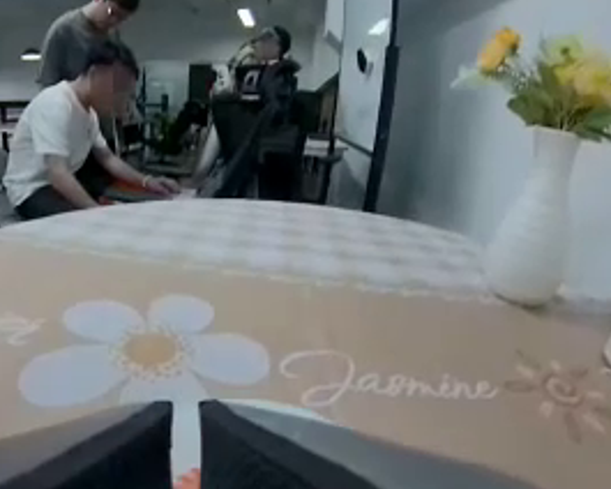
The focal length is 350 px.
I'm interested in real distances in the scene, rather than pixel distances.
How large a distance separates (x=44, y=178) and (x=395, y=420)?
1487mm

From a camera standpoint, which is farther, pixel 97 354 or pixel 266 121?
pixel 266 121

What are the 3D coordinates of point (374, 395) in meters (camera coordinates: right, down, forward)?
(0.053, 0.107, 0.250)

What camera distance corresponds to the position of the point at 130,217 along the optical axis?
1.728 ft

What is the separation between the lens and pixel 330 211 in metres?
0.74

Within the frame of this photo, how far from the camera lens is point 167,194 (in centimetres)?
151.4

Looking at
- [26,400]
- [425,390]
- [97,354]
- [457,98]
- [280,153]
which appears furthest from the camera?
[280,153]

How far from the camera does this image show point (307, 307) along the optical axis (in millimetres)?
354

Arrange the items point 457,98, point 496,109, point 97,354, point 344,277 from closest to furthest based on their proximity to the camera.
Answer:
point 97,354 < point 344,277 < point 496,109 < point 457,98

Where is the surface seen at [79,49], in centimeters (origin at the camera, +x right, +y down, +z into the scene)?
(-104.6, -98.8, 131.0)

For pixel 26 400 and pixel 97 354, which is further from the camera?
pixel 97 354

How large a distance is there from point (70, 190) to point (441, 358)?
1.36 m

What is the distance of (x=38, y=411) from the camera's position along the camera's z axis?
157 millimetres

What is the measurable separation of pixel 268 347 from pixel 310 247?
0.825 feet

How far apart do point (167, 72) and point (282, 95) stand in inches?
173.04

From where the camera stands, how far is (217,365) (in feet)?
0.81

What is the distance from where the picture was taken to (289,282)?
0.40m

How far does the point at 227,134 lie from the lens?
1.71 metres

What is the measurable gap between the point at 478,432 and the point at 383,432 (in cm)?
7.0

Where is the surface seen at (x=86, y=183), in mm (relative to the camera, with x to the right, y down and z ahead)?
(-1054, -308, 1448)

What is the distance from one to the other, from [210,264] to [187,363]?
187 mm

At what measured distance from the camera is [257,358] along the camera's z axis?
0.867 feet

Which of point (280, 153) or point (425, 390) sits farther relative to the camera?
point (280, 153)
